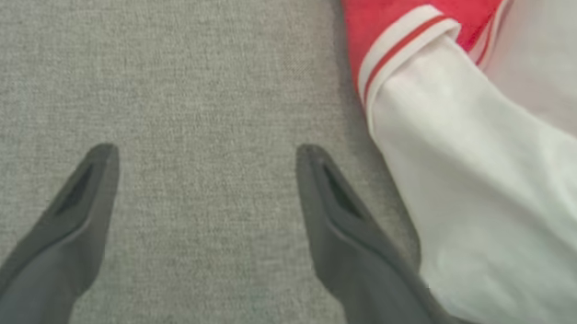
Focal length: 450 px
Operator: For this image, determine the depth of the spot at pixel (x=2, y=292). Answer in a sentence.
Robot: The camera is separated from the spot at pixel (x=2, y=292) by 64 millimeters.
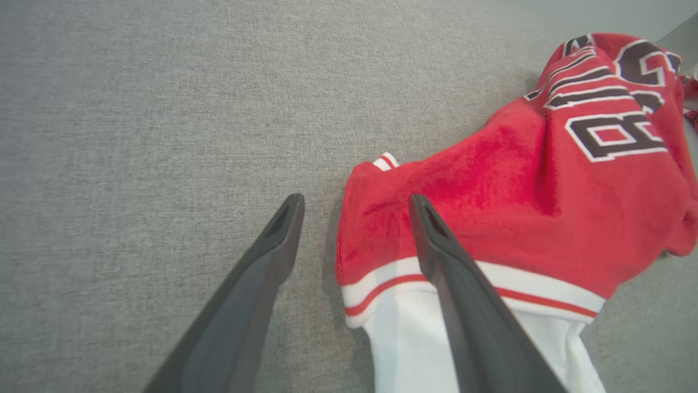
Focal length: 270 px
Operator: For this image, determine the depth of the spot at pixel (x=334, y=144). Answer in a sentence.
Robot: The camera is separated from the spot at pixel (x=334, y=144) by 149 millimeters.
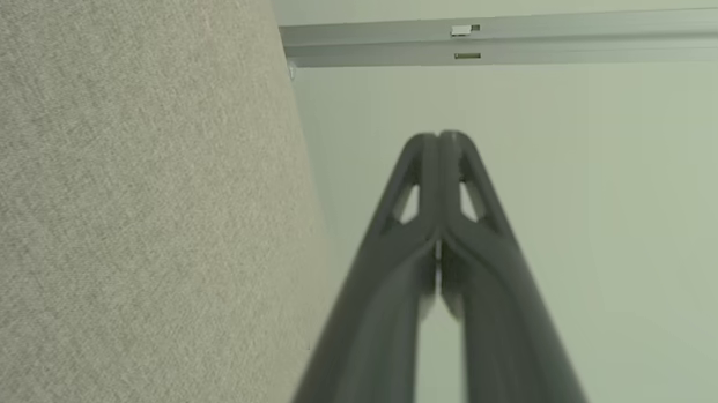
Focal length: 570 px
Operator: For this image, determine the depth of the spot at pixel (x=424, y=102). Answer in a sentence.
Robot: The camera is separated from the spot at pixel (x=424, y=102) by 712 millimeters.
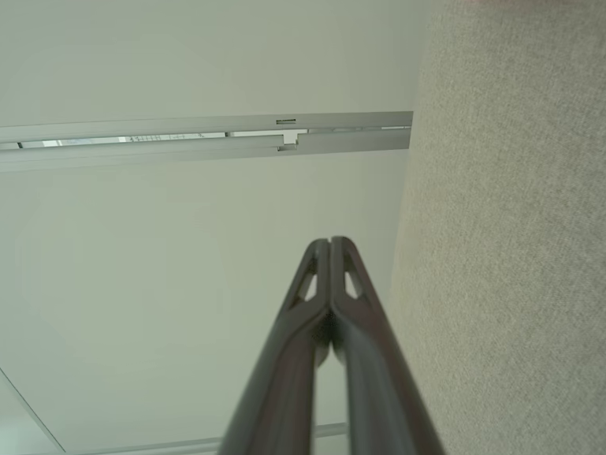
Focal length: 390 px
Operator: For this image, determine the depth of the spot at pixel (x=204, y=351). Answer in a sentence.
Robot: The camera is separated from the spot at pixel (x=204, y=351) by 926 millimeters.
